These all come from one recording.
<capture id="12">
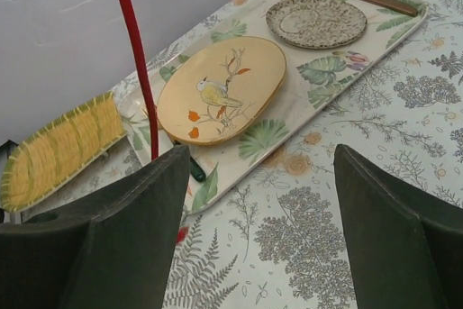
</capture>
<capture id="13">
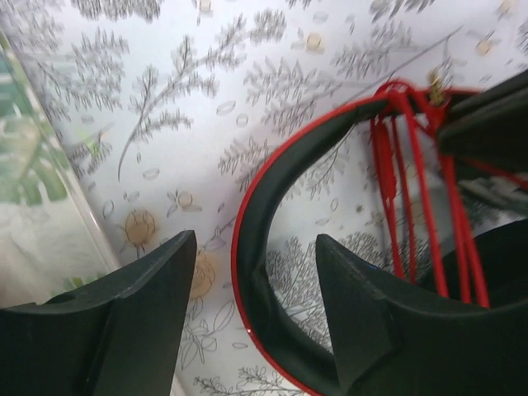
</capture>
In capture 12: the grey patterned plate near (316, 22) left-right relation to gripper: right
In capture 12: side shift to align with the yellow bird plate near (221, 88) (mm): left: 64
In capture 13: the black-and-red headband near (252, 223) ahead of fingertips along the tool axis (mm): 8
